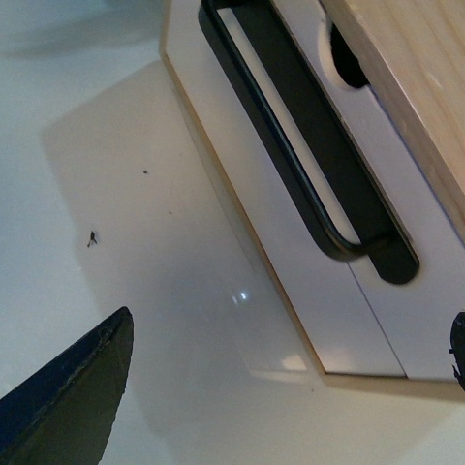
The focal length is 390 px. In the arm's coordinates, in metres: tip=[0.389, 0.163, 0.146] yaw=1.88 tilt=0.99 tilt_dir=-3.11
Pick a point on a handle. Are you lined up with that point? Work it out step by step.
Handle: pixel (386, 244)
Where the gripper would land if it went straight down: (152, 373)
Offset right in the picture ≈ 0.076 m
Offset up in the picture ≈ 0.052 m
Picture right, in the arm's axes = (cos(yaw), sin(yaw)) = (cos(1.88), sin(1.88)) = (-0.304, 0.953)
Picture up, in the arm's axes = (-sin(yaw), cos(yaw)) = (-0.953, -0.304)
Move = offset right × picture right + offset up × picture up = 0.076 × (-0.304, 0.953) + 0.052 × (-0.953, -0.304) = (-0.073, 0.057) m
Target = tip + move = (0.389, 0.163) + (-0.073, 0.057) = (0.316, 0.220) m
Distance to move = √((-0.073)² + 0.057²) = 0.093 m
Lined up (within 0.02 m)? 0.093 ≥ 0.02, so no
